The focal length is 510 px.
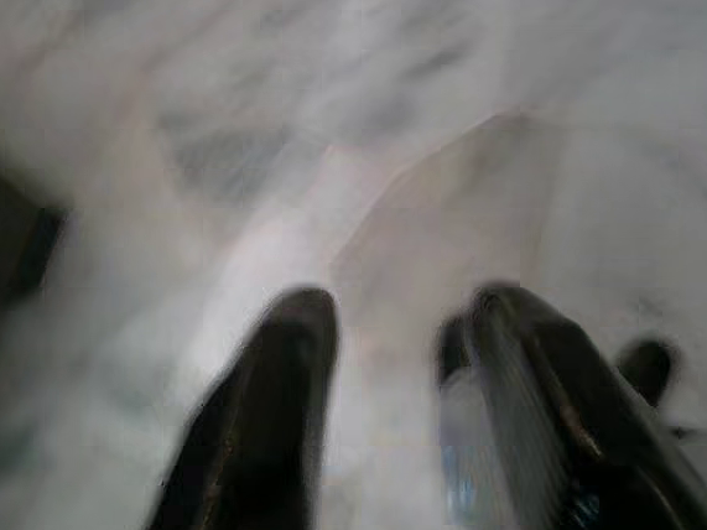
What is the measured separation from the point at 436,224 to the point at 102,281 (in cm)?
51.6

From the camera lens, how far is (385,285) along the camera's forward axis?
0.65 meters

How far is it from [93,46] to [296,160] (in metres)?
0.44

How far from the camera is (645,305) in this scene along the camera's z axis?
2.102ft

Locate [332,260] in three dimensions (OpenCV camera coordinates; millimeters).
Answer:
(-27, -6, 651)

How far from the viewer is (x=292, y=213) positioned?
655mm

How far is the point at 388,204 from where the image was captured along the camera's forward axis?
646 mm

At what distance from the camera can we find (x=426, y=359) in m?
0.64

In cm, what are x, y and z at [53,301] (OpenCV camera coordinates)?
(-48.1, 5.9, 81.1)

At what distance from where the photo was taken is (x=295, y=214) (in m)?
0.66

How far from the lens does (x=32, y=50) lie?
83.4 cm

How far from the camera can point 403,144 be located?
646 mm

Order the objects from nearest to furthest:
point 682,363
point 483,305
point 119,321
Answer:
point 483,305 < point 682,363 < point 119,321

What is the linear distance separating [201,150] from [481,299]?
66.4cm

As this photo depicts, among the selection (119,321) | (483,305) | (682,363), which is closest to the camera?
(483,305)

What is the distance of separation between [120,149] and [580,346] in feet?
2.70

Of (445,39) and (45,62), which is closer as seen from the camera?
(445,39)

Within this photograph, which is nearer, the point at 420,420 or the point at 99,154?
the point at 420,420

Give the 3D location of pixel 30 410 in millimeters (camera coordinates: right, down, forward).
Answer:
(-520, 234, 813)

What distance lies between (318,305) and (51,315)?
867mm

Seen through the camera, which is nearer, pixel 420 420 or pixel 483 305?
pixel 483 305

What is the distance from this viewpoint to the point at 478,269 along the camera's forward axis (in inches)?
25.16

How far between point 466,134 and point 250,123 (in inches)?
11.25
